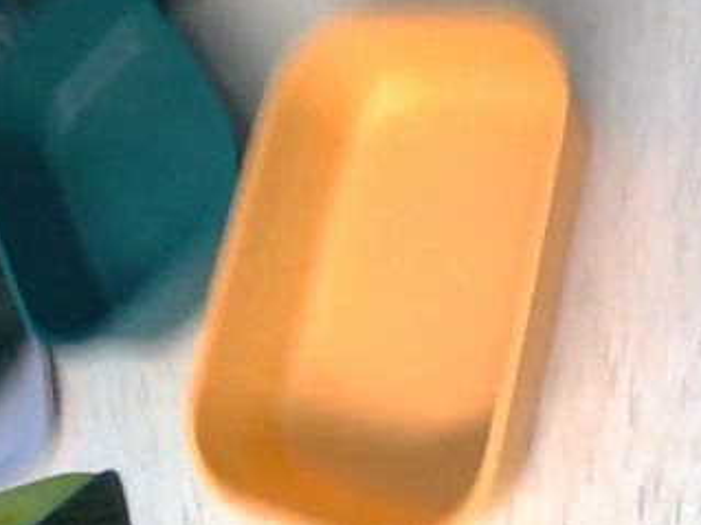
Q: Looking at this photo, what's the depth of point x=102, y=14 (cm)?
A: 58.7
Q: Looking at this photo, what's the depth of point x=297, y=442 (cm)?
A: 45.1
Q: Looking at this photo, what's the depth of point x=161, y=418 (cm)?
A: 51.8
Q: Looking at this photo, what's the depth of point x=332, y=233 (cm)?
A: 46.5
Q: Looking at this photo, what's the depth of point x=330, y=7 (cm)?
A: 52.2
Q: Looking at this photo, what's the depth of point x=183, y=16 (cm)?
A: 59.2
